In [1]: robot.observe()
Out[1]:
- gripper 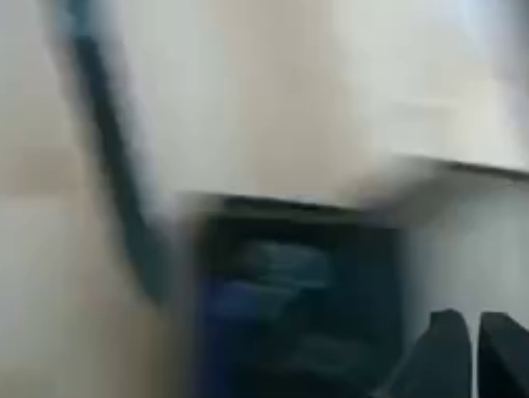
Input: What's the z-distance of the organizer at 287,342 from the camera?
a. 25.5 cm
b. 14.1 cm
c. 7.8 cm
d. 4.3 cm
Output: a
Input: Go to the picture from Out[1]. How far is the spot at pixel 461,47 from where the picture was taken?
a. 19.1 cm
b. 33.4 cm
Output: b
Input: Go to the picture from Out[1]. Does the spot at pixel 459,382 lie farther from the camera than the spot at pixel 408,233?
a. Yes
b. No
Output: b
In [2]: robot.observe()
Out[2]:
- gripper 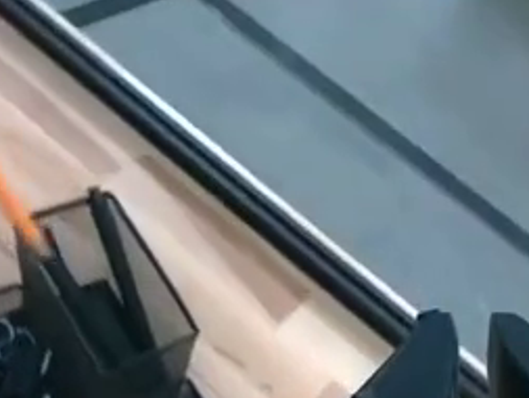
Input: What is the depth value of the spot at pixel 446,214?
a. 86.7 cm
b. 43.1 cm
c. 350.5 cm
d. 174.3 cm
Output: d
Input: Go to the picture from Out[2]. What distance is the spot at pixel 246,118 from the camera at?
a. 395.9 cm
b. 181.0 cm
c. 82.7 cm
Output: b
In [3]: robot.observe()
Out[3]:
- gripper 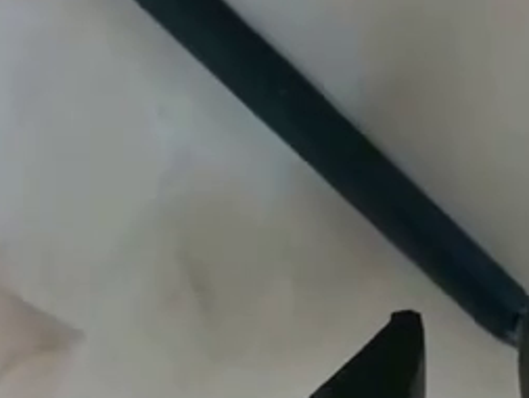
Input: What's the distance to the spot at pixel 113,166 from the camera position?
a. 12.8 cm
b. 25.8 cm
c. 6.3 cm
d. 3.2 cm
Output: a
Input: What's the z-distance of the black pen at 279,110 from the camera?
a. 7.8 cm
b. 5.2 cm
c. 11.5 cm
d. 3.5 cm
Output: c
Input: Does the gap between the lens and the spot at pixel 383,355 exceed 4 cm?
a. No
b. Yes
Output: b
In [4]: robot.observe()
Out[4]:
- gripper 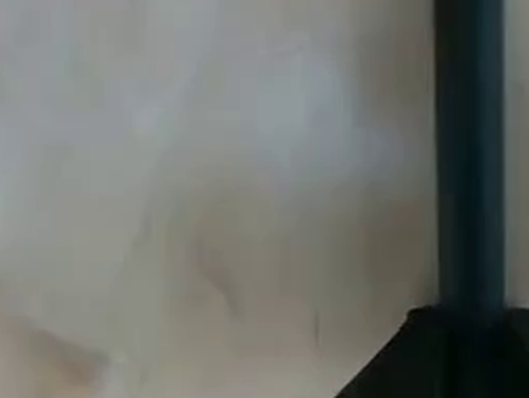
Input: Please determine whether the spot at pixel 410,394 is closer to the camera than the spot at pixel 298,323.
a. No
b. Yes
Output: b
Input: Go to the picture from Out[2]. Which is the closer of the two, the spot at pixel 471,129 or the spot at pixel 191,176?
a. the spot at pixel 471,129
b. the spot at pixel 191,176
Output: b
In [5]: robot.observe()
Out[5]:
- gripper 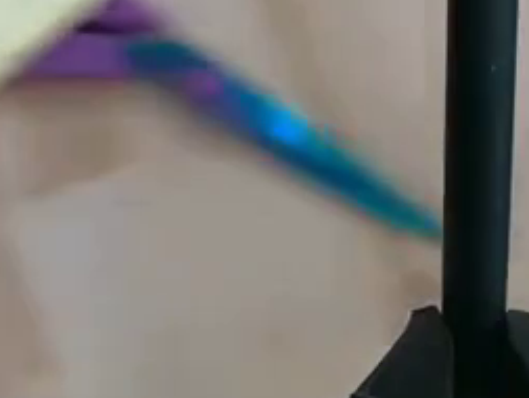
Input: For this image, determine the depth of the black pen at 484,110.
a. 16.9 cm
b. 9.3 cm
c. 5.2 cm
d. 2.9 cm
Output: b
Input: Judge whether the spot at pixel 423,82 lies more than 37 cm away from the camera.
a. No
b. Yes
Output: a
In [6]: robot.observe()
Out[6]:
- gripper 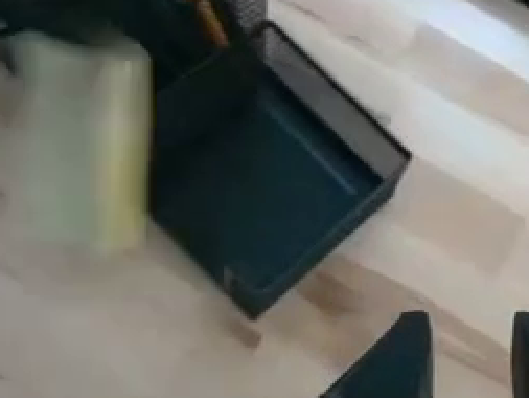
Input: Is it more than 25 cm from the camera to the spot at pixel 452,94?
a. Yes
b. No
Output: a
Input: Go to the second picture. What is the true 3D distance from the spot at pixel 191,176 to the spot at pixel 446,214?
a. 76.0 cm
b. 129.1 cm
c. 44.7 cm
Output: b
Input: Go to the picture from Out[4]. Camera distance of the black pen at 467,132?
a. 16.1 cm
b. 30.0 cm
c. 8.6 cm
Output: c
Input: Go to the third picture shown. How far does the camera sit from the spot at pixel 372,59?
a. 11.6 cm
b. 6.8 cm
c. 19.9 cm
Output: a
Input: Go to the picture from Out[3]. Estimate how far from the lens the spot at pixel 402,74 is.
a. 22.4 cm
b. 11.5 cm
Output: b
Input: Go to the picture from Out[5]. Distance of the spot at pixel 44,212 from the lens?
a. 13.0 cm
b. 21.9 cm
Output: b
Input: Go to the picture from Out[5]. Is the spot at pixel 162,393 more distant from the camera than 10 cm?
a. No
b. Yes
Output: b
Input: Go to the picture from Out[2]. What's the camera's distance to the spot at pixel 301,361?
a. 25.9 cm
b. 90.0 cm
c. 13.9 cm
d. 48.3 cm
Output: d
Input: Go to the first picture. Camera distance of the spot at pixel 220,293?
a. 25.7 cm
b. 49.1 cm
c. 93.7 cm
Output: a
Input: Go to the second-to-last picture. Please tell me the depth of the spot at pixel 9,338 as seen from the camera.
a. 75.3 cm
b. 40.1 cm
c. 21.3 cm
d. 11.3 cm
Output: c
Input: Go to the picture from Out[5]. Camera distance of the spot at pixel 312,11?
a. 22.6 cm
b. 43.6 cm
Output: a
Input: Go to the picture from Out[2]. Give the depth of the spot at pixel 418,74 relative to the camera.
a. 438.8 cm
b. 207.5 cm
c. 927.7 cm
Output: b
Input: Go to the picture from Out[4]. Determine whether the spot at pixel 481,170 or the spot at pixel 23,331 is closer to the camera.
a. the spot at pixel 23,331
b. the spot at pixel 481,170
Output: b
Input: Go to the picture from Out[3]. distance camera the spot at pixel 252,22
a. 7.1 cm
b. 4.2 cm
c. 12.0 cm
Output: c
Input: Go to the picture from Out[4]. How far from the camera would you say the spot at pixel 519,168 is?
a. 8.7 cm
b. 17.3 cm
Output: a
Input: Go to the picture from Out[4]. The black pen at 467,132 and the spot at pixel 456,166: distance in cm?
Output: 0.5 cm
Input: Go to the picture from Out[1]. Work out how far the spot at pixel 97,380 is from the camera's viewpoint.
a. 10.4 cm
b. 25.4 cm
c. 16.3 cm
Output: b
